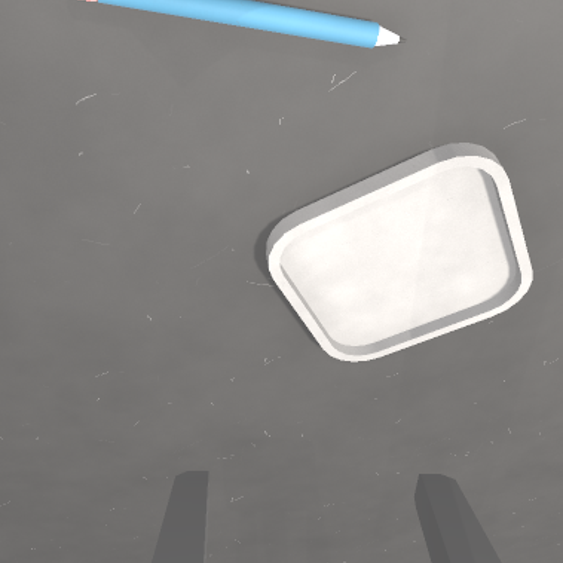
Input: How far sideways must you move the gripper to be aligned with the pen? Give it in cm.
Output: Estimate: 1.8 centimeters to the left.
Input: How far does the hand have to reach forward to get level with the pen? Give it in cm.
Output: 17.4 centimeters.
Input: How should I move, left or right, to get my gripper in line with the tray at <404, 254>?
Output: right
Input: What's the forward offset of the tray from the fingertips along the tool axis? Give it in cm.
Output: Around 22.2 centimeters to go.
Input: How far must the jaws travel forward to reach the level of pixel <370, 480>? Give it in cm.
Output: 29.6 centimeters forward.
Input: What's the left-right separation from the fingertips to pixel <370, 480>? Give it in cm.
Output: 9.8 centimeters to the right.
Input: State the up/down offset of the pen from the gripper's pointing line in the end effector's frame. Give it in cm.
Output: The pen is 5.0 centimeters up.
